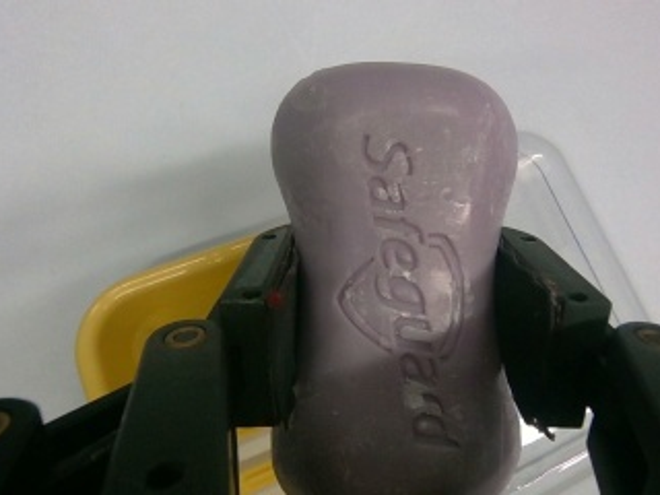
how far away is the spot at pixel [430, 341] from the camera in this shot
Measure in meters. Roughly 0.073 m.
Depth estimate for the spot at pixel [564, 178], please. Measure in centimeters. Roughly 20.0 cm.
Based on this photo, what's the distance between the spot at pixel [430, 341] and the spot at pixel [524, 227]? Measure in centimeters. Roughly 14.0 cm.
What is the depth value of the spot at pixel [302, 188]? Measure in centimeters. Roughly 8.0 cm.
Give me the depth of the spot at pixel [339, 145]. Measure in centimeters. Roughly 7.6 cm.
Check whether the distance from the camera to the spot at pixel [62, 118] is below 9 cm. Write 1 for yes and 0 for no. 0
